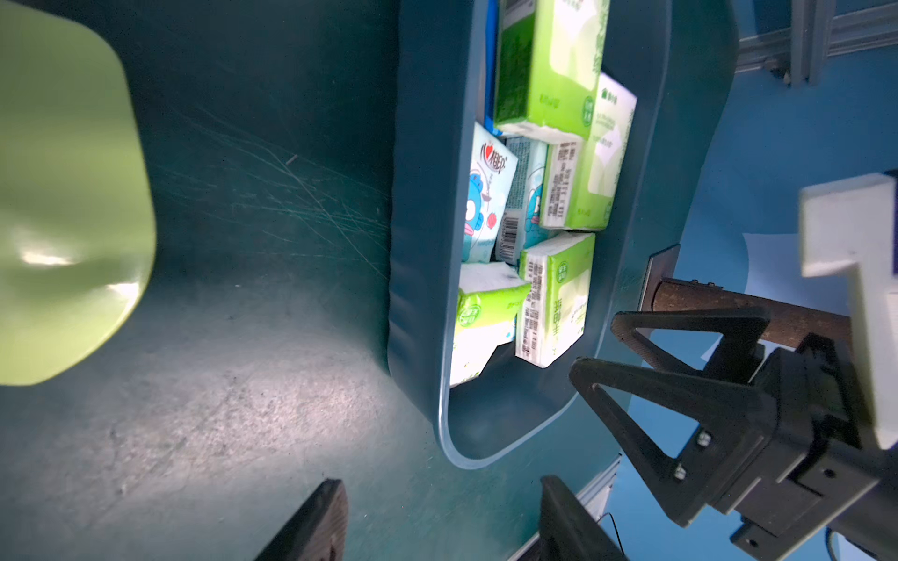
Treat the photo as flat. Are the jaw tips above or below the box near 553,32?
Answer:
below
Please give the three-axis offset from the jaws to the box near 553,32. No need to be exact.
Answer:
5 centimetres right, 12 centimetres up, 10 centimetres forward
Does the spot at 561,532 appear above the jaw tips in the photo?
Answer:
no
